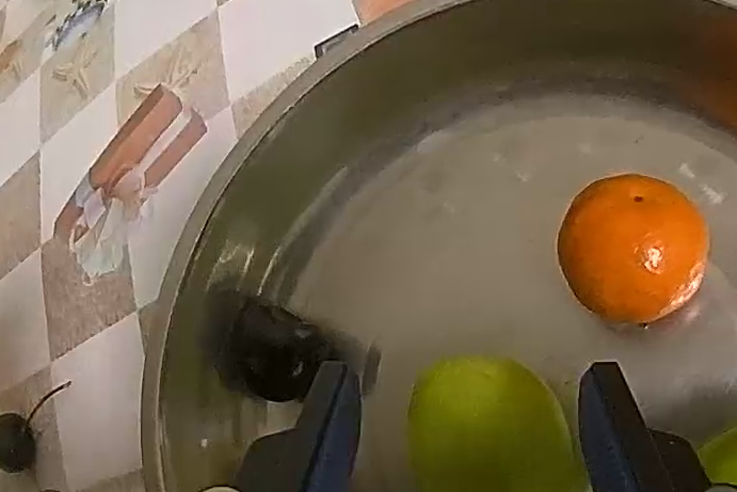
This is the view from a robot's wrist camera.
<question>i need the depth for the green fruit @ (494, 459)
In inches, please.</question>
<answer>About 5.5 inches.</answer>
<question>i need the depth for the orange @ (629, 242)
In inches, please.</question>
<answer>About 5.7 inches.</answer>
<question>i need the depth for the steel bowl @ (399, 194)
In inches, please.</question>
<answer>About 8.1 inches.</answer>
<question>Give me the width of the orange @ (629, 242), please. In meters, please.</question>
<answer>Somewhere near 0.036 meters.</answer>
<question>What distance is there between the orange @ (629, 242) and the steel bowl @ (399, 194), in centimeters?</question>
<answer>approx 8.4 centimeters</answer>
